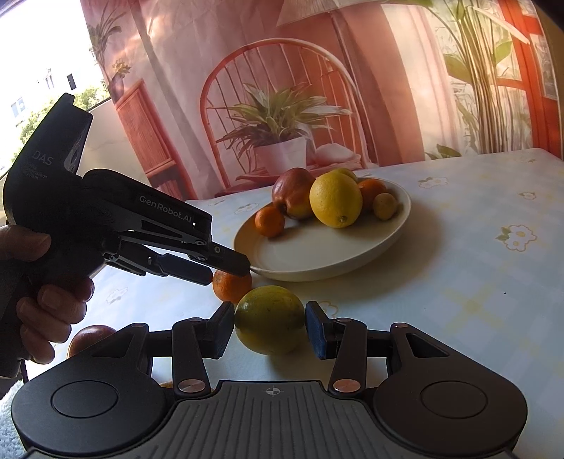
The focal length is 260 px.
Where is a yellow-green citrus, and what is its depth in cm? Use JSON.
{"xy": [270, 320], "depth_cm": 13.1}
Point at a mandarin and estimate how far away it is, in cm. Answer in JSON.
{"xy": [231, 285], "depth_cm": 22.5}
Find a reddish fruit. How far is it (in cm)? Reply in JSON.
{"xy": [90, 335], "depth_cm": 16.5}
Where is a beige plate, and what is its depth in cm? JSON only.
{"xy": [317, 247], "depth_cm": 26.5}
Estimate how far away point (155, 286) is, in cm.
33.1
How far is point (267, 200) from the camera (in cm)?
45.6
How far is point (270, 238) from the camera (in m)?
0.316
